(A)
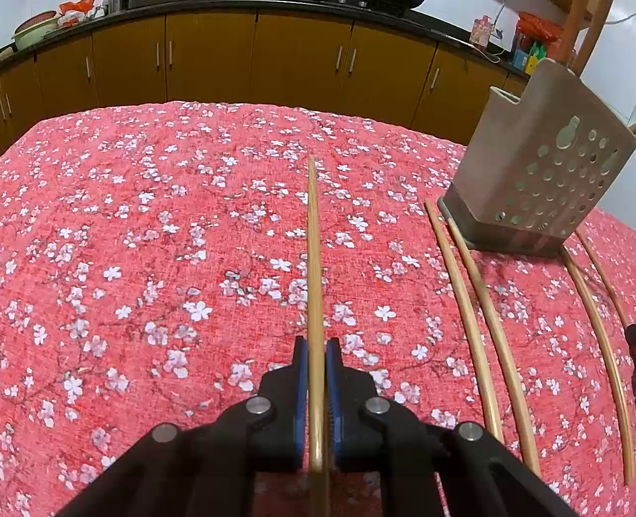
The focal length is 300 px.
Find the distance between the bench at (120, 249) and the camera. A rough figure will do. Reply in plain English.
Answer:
6 in, roughly.
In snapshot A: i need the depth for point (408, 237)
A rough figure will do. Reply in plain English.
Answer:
8 in, roughly.
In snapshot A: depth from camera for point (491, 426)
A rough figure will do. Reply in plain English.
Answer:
Roughly 4 in.
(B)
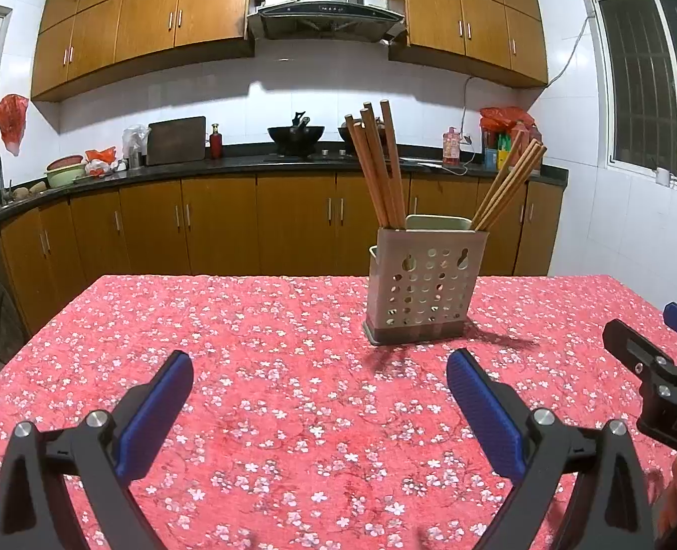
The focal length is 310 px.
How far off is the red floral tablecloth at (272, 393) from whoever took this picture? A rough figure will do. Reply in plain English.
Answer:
Looks like 11 in.
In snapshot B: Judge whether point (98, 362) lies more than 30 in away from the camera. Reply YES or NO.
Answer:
NO.
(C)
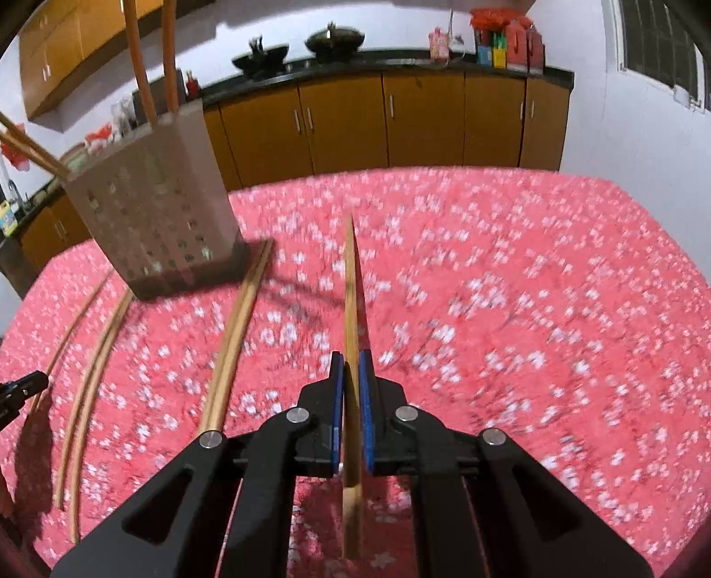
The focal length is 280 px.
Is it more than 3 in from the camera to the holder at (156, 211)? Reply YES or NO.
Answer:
YES.
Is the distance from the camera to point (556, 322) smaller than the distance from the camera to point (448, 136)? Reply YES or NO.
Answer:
YES.
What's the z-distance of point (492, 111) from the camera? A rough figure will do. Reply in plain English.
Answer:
That's 44 in.
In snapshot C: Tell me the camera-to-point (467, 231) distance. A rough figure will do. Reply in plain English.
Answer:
10 in, roughly.
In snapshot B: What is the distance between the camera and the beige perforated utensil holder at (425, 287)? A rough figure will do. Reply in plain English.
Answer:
I'd estimate 14 in.
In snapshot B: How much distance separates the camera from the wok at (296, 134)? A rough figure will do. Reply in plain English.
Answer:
Around 58 in.
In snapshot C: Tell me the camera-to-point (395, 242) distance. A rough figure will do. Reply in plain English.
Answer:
About 9 in from the camera.
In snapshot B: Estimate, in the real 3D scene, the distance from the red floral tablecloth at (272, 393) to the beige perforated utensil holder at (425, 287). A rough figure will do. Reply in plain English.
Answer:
About 8 in.
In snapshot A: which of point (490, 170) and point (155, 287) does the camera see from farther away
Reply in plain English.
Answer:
Point (490, 170), it's more distant.
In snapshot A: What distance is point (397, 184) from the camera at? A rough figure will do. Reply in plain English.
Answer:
9 in or so.
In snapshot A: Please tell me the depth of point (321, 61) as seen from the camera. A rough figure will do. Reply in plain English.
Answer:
Around 42 in.
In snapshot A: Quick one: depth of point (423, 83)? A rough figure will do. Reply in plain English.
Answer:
It's about 45 in away.
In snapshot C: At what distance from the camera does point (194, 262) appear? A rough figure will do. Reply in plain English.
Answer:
Roughly 8 in from the viewpoint.
